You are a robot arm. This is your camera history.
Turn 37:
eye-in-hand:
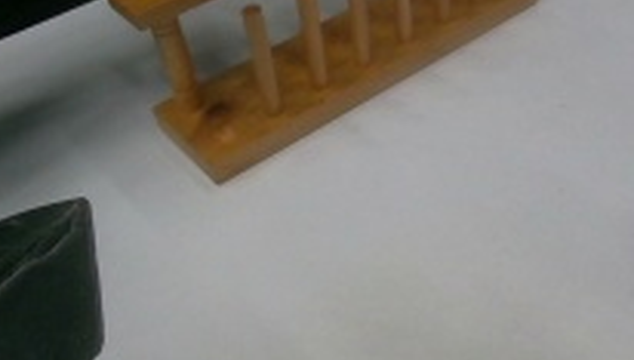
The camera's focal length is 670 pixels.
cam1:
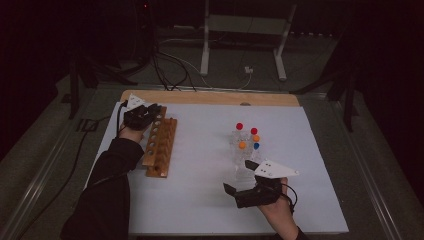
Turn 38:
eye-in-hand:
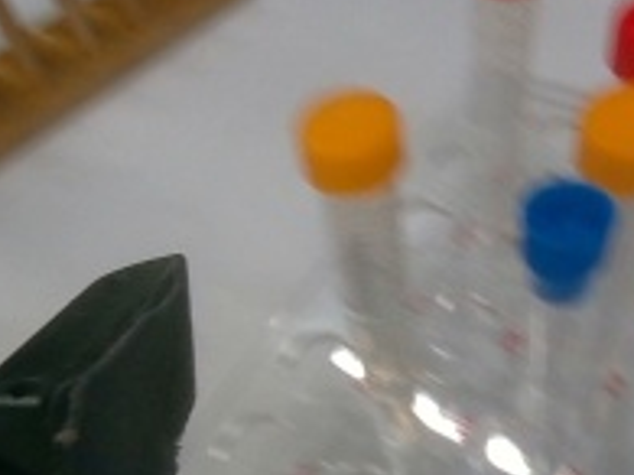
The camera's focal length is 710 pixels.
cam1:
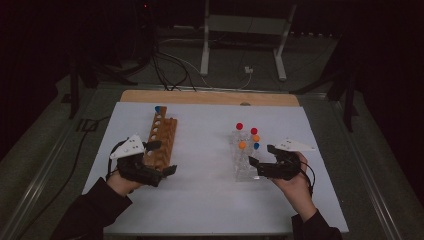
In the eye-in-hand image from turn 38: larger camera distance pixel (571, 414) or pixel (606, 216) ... Pixel (571, 414)
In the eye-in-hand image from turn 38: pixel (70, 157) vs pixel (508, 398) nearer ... Pixel (508, 398)
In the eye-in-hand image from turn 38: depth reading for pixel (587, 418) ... 5.6 inches
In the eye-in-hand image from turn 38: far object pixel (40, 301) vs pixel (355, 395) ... Pixel (40, 301)
